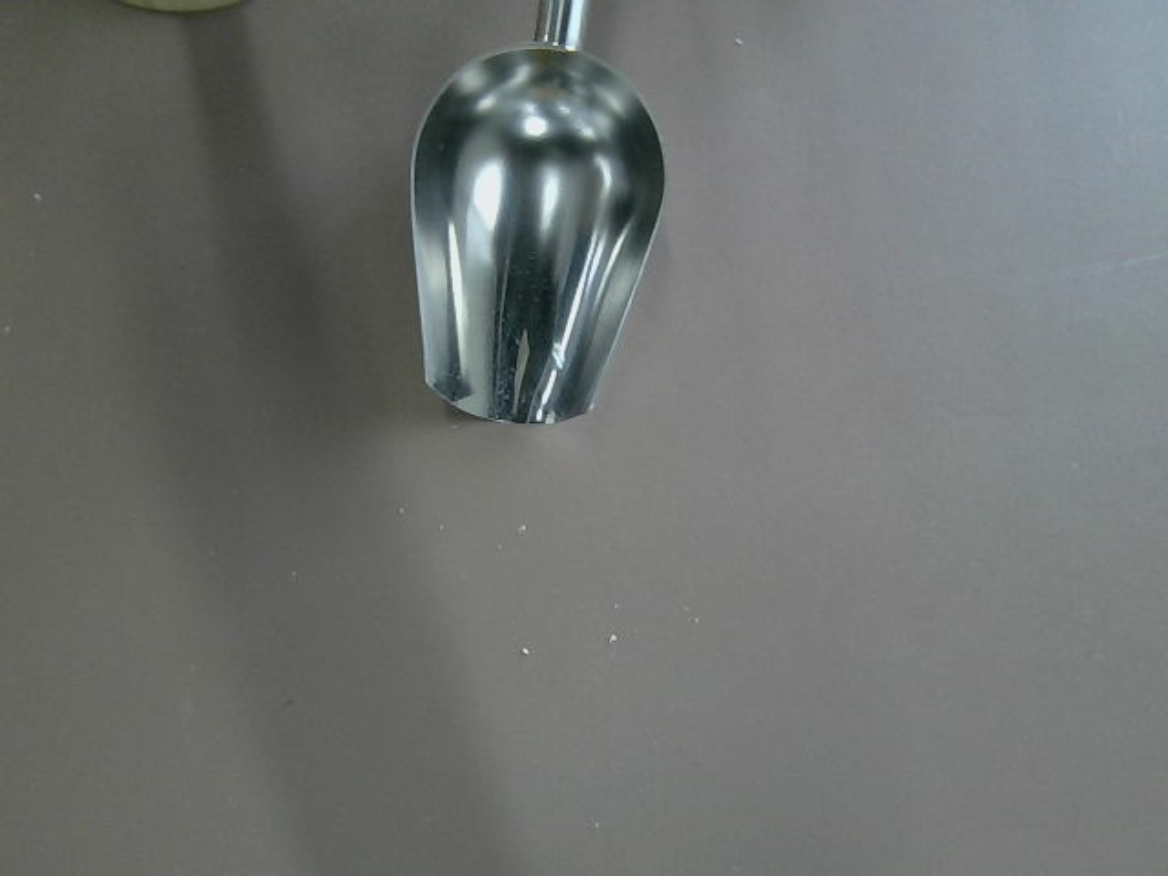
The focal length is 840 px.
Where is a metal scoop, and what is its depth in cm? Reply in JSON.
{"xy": [537, 150], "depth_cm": 33.0}
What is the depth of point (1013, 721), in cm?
38.8
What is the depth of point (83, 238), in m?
0.353
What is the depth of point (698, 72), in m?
0.357
